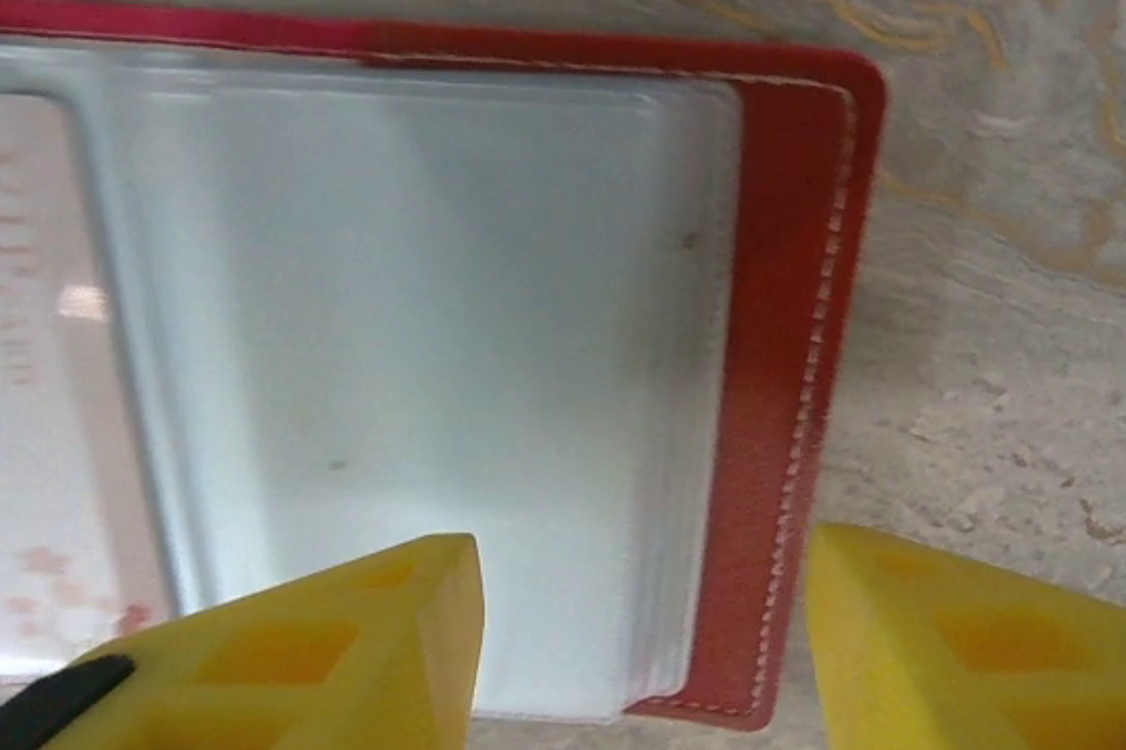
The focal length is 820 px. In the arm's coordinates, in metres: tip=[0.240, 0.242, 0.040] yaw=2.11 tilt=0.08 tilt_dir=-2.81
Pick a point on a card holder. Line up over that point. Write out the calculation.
Card holder: at (510, 289)
Spot straight below the gripper: (640, 469)
Gap right in the picture ≈ -0.016 m
Gap up in the picture ≈ 0.028 m
Picture right, in the arm's axes = (cos(yaw), sin(yaw)) = (cos(2.11), sin(2.11)) = (-0.513, 0.858)
Picture up, in the arm's axes = (-sin(yaw), cos(yaw)) = (-0.858, -0.513)
Move = gap right × picture right + gap up × picture up = -0.016 × (-0.513, 0.858) + 0.028 × (-0.858, -0.513) = (-0.016, -0.028) m
New position = tip + move = (0.240, 0.242) + (-0.016, -0.028) = (0.224, 0.214) m
Length of the move = √((-0.016)² + (-0.028)²) = 0.032 m
Lined up before moving (within 0.02 m)? 0.032 ≥ 0.02, so no
